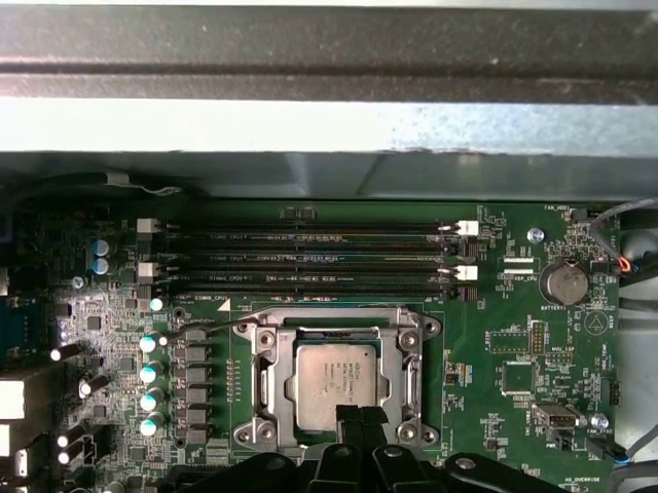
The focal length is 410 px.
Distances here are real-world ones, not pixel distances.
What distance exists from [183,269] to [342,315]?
0.268 feet

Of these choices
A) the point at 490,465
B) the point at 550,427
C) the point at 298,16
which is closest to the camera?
the point at 298,16

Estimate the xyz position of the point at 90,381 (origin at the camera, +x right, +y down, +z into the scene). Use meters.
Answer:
(-0.115, 0.062, 0.194)

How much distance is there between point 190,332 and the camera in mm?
196

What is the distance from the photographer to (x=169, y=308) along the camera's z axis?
7.96 inches

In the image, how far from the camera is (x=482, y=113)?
0.053 meters

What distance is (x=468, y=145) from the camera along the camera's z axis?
5.4 cm

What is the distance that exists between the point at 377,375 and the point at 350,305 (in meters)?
0.036

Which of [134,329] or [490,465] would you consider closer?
[490,465]

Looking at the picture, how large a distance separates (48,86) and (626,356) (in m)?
0.270

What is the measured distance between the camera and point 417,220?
0.201 m

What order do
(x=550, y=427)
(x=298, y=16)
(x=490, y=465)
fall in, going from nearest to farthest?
1. (x=298, y=16)
2. (x=490, y=465)
3. (x=550, y=427)

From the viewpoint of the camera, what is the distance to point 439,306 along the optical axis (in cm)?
20.3

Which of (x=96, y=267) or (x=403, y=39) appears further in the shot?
(x=96, y=267)

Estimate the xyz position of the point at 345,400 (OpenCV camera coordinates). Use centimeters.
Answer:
(0.8, 7.1, 19.5)

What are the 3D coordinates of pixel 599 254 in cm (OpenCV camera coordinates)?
(13.6, 0.1, 20.3)

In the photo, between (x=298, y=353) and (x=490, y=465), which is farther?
(x=298, y=353)

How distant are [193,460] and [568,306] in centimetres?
20.5

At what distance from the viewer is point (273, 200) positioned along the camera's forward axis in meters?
0.201

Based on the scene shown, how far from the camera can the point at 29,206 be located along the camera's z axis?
0.199 m

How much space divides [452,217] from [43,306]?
0.209m

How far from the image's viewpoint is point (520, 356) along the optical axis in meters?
0.204

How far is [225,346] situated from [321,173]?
109mm
